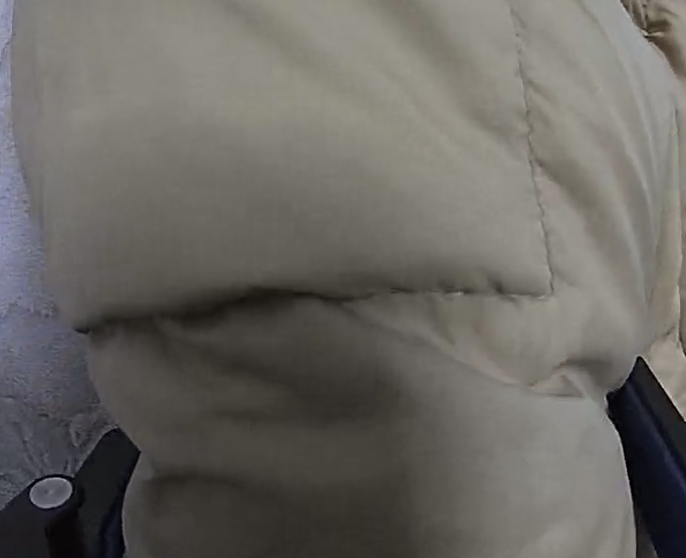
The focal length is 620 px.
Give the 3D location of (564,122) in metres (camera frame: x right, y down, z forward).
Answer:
(0.031, -0.022, 0.082)

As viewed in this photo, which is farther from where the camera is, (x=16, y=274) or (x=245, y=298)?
(x=16, y=274)

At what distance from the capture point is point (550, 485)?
0.241ft

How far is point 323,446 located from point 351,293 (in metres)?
0.018

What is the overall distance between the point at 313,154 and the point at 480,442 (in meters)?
0.039

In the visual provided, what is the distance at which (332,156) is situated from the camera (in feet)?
0.228

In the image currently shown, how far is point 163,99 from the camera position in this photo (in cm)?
7.1

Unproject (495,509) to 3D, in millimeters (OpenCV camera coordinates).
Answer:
(18, 28, 70)

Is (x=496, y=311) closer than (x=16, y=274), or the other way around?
(x=496, y=311)

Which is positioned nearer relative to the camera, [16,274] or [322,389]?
[322,389]

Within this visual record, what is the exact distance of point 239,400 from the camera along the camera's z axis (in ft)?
0.238

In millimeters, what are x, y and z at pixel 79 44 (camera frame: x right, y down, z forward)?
(-39, -32, 80)

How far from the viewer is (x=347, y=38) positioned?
2.86 inches

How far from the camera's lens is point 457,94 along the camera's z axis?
7.6cm

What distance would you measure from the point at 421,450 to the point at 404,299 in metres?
0.018

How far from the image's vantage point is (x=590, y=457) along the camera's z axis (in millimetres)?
78

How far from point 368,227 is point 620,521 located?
0.189 feet

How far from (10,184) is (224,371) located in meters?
0.103

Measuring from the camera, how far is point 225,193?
69 millimetres

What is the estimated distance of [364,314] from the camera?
71mm

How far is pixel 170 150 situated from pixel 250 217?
13mm
